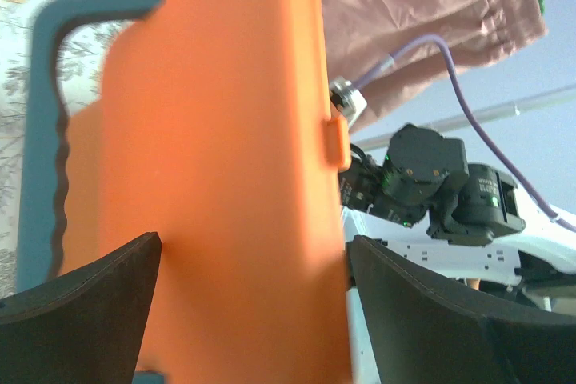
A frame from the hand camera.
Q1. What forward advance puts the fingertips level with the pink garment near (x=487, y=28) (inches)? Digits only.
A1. 12.6

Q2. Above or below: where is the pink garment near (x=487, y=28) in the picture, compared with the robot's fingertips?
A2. above

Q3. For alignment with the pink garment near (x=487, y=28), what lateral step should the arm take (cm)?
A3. 26.2 to the right

